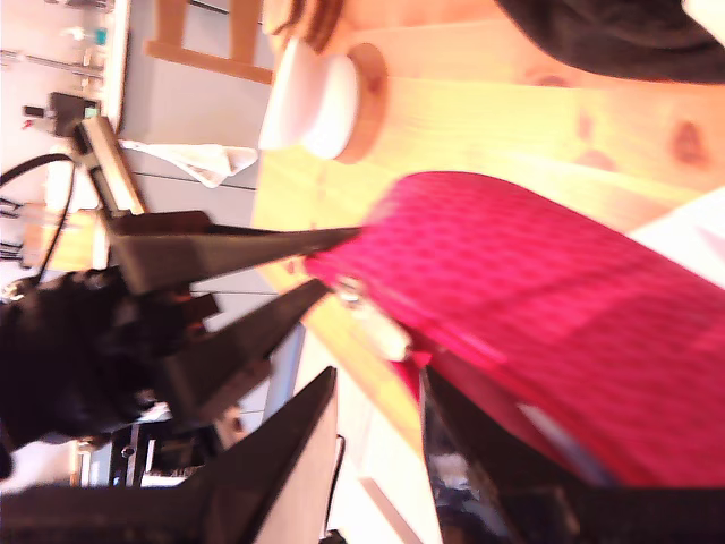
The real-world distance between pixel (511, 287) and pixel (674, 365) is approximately 46 mm.
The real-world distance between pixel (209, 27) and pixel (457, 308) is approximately 2198 mm.
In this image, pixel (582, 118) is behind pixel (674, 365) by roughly 191 mm.
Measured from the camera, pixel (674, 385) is 132 mm away.
